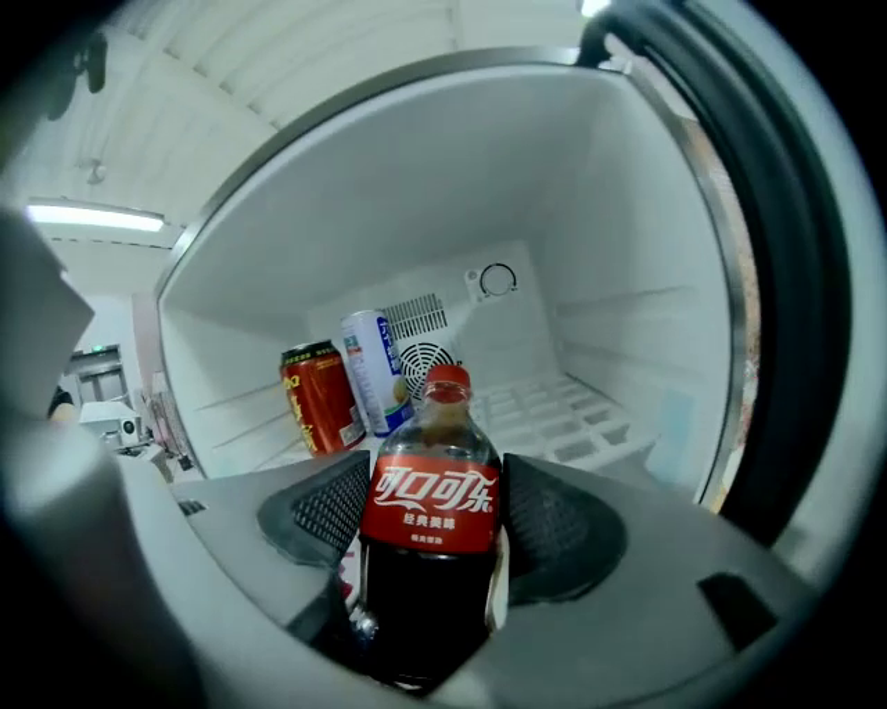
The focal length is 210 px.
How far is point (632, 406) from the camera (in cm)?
11.8
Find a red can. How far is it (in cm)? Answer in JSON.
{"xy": [320, 400], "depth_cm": 17.3}
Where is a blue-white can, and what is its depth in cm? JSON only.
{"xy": [370, 371], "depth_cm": 20.1}
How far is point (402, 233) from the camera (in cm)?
18.0
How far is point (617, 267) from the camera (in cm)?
10.7
